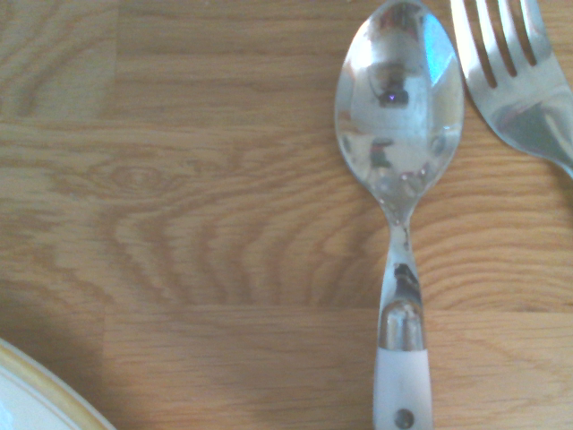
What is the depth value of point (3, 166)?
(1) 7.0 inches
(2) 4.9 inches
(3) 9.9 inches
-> (1)
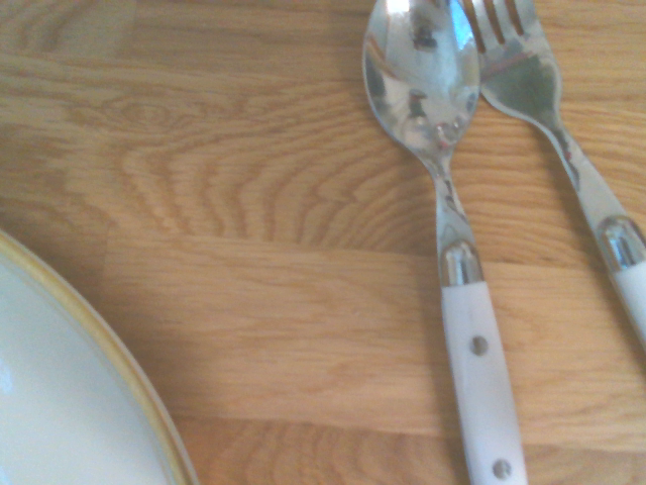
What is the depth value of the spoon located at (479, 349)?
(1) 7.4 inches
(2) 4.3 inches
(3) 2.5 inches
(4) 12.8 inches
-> (1)
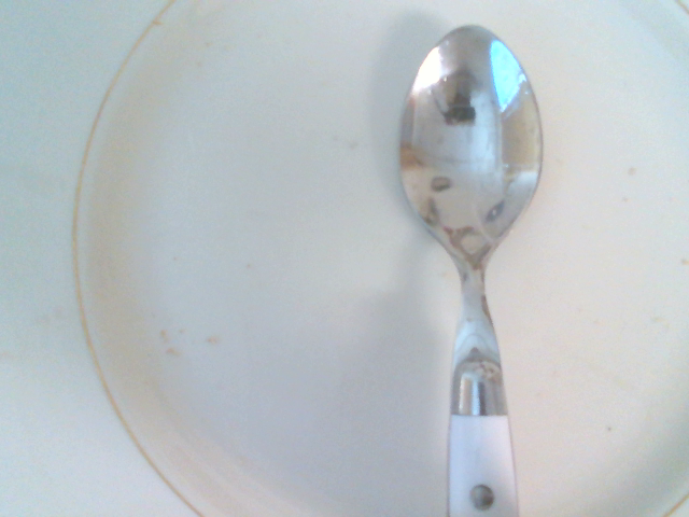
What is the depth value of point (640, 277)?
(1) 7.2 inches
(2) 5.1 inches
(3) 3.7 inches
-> (1)
